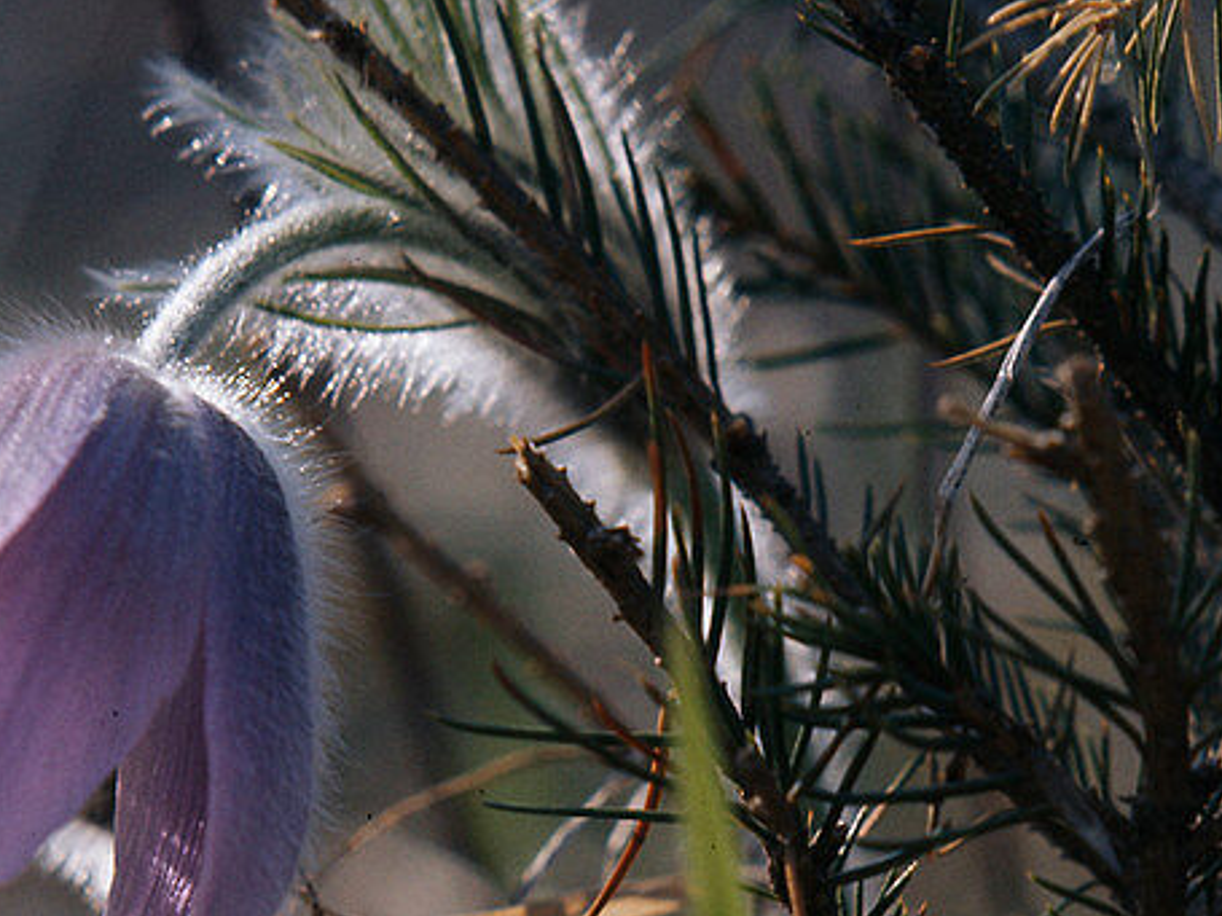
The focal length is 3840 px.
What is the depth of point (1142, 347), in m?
0.21
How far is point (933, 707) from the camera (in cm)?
20.2
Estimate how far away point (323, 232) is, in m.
0.22
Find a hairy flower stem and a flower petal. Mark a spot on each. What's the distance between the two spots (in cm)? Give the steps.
Hairy flower stem: at (256, 272), depth ≈ 21.6 cm
Flower petal: at (208, 791), depth ≈ 20.6 cm
Difference across the image ≈ 3.0 cm
Depth difference = 21.6 - 20.6 = 1.0 cm
Total distance = sqrt(difference across the image^2 + depth difference^2) = sqrt(3.0^2 + 1.0^2) = 3.2 cm
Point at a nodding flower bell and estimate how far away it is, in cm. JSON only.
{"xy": [49, 689], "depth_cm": 20.0}
